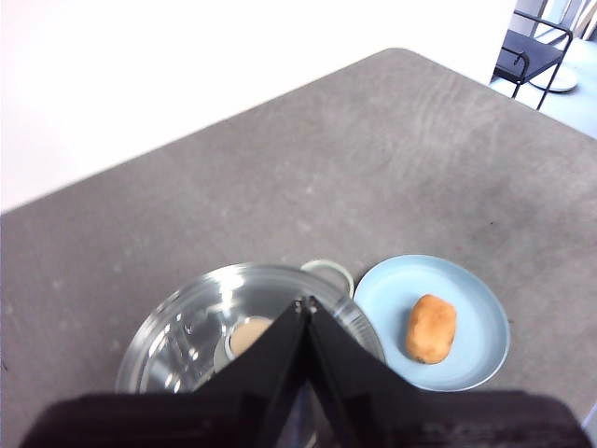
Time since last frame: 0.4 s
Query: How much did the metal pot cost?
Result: I can't tell from the photo.
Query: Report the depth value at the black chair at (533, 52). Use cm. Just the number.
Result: 193.1
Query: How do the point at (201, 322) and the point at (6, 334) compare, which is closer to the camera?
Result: point at (201, 322)
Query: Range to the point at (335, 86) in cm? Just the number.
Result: 99.9
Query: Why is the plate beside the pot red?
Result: It isn't red; the plate beside the pot is light blue.
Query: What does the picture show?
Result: A dark gripper is over a shiny metal pot on a grey-brown table, beside a light blue plate holding an orange-brown item.
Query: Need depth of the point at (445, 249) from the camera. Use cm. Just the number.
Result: 66.5
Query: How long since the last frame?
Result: 0.4 s
